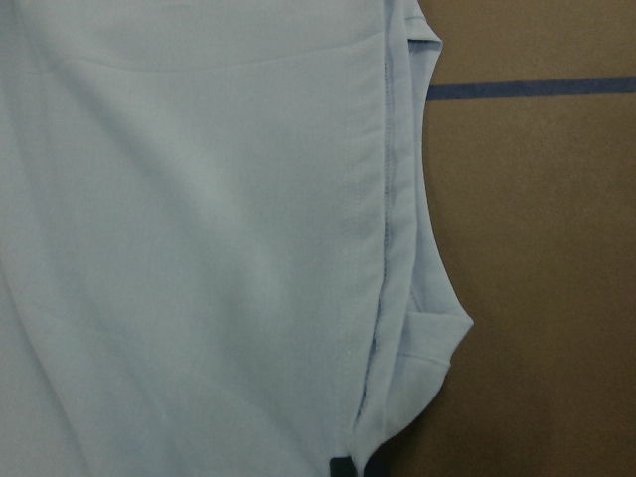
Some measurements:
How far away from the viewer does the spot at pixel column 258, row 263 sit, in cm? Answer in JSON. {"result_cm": 22.5}
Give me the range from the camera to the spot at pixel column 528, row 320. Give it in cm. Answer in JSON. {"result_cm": 19.1}
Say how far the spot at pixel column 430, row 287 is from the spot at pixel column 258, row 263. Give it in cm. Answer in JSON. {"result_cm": 8.2}
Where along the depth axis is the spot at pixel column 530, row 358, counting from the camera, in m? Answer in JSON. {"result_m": 0.185}
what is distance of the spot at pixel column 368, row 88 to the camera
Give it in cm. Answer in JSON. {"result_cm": 24.7}
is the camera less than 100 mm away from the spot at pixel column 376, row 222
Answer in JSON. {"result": false}
